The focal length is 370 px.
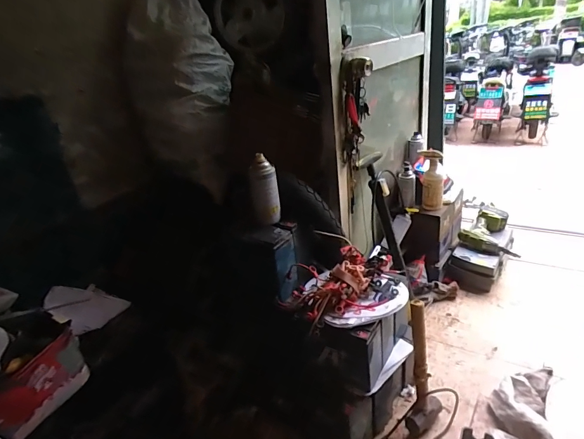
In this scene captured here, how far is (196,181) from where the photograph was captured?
4.062ft

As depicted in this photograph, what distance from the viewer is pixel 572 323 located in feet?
4.059

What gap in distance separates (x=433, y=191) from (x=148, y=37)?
1214 millimetres

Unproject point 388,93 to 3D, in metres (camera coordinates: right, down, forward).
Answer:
(0.330, -0.432, 1.268)

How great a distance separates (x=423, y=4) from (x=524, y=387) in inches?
51.73

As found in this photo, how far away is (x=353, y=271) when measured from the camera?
892 mm

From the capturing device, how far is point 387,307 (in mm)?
866

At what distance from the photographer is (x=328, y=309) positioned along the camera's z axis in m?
0.860

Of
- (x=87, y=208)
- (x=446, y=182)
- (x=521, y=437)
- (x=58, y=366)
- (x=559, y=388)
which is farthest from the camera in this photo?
(x=446, y=182)

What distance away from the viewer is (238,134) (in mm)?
1219

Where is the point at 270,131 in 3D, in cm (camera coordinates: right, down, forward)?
(-6.9, -28.3, 119.2)

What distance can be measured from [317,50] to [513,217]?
1.668 metres

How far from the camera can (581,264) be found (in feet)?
4.975

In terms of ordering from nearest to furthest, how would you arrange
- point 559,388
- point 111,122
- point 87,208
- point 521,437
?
point 521,437, point 559,388, point 87,208, point 111,122

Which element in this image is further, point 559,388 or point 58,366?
point 559,388

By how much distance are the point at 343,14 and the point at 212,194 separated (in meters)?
0.669

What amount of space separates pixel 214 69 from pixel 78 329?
0.928m

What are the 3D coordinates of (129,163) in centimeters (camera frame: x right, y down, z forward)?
(-59.9, -20.7, 137.0)

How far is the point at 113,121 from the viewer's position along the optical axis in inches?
51.77

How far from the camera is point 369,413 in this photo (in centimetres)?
89.8

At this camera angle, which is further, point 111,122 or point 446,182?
point 446,182

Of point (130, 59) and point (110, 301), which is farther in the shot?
point (130, 59)

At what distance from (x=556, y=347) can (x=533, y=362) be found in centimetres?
12.5
